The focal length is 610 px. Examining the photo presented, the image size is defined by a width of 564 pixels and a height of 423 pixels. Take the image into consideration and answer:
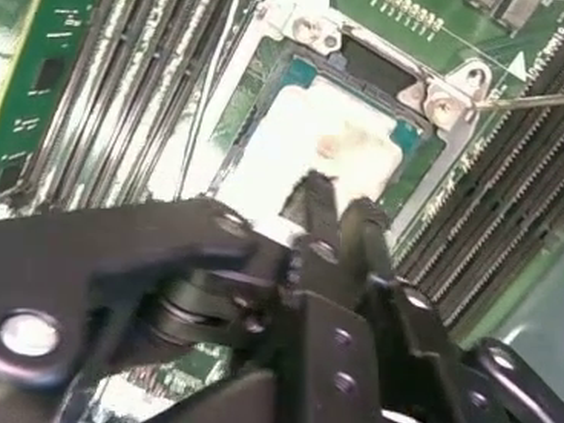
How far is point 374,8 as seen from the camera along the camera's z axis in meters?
0.176

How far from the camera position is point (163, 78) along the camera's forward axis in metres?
0.184

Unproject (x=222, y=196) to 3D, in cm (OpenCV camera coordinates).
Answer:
(-1.9, -0.4, 19.4)

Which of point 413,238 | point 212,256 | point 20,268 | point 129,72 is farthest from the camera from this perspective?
point 413,238

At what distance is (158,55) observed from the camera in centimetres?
18.1

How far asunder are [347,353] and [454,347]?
0.040 metres

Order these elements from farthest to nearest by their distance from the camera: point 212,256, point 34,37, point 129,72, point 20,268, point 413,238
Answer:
1. point 413,238
2. point 129,72
3. point 34,37
4. point 212,256
5. point 20,268

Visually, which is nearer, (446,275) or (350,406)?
(350,406)

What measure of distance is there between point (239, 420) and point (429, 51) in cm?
13.8

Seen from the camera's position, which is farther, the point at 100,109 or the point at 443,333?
the point at 100,109

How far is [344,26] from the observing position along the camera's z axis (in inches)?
6.85

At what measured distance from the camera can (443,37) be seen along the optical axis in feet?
0.588

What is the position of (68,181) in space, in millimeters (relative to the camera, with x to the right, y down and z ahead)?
(-68, -9, 196)

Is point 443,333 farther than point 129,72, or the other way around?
point 129,72

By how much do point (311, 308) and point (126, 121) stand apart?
0.381 feet

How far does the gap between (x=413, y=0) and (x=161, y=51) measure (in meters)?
0.073

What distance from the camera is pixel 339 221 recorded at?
0.146 meters

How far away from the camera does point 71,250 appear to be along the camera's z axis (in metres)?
0.084

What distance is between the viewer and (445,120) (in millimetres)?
184

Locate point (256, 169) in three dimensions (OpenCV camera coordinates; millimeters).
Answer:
(-8, -13, 188)

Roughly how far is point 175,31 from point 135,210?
0.092m

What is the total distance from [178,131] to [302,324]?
114 millimetres

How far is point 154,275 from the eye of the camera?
9.4cm
